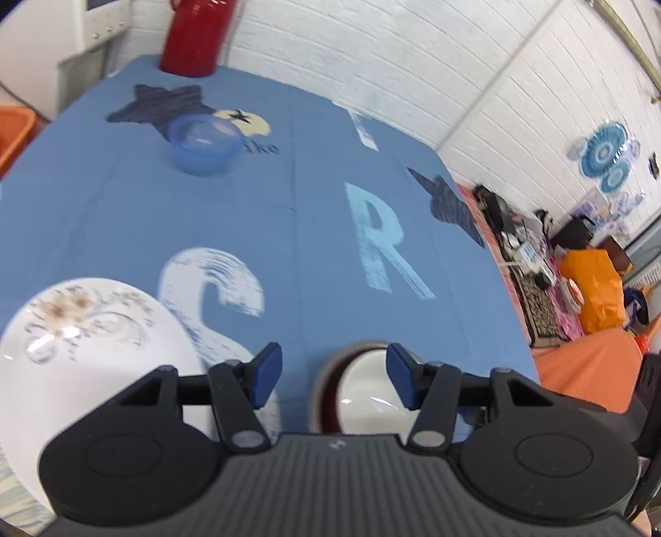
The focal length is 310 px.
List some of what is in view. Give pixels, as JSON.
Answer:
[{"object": "translucent blue bowl", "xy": [205, 145]}]

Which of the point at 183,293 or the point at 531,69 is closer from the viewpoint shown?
the point at 183,293

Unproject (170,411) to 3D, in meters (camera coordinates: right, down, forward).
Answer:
(-0.045, 0.036, 0.066)

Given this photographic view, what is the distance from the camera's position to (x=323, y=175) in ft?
1.556

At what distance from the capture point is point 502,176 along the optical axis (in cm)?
97.6

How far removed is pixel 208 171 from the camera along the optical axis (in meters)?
0.357

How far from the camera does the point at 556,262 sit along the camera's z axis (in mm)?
1159

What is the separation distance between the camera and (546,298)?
0.873m

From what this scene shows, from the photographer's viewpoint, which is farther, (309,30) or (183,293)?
(309,30)

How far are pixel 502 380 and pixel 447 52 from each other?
0.834 m

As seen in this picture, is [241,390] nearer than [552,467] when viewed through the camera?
No

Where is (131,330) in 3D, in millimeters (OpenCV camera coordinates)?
(-158, 41, 189)

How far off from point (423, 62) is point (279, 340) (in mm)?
755

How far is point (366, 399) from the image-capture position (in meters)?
0.271

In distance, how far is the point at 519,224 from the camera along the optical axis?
0.953m

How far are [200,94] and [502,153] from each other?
92.4 cm

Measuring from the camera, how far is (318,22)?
20.94 inches

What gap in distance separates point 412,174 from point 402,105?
0.265 metres
